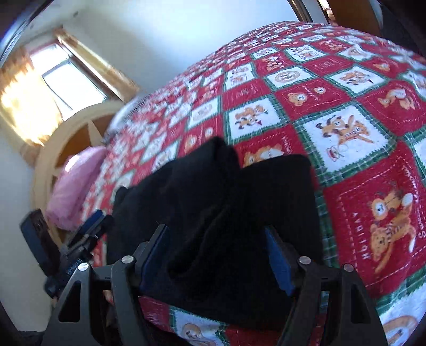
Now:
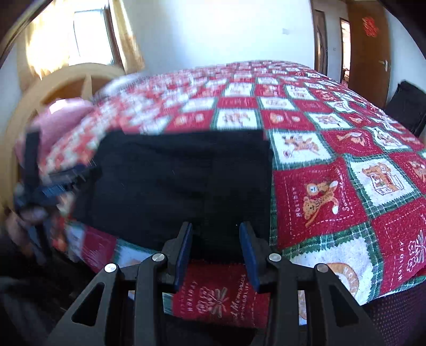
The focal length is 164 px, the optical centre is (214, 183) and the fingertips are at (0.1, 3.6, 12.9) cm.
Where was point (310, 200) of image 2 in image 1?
[379, 229]
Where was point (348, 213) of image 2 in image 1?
[425, 240]
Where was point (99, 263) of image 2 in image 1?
[160, 322]
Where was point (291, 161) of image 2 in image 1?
[341, 165]
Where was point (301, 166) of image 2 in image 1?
[357, 171]
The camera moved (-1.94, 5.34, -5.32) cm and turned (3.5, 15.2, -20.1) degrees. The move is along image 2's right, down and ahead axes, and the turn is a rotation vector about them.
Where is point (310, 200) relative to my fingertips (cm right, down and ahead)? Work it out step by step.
In image 1: (379, 229)
Lens distortion: too large to triangulate
Depth by eye ≈ 13.9 cm
Right of the camera ≈ 9.3 cm
Down from the camera ≈ 1.7 cm
From the fingertips = (right, down, depth) - fingertips = (9.3, 1.7, 13.9) - (0.1, 3.6, 12.9) = (9.2, -1.9, 1.0) cm
Between the fingers? no
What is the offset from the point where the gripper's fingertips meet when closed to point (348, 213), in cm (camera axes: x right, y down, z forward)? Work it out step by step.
In image 1: (425, 240)
Lens distortion: too large to triangulate
Depth by eye ≈ 10.9 cm
Right of the camera ≈ 12.1 cm
Down from the camera ≈ 2.7 cm
From the fingertips = (right, down, depth) - fingertips = (12.1, 2.7, 10.9) - (0.1, 3.6, 12.9) = (12.0, -0.9, -2.0) cm
Between the fingers? no
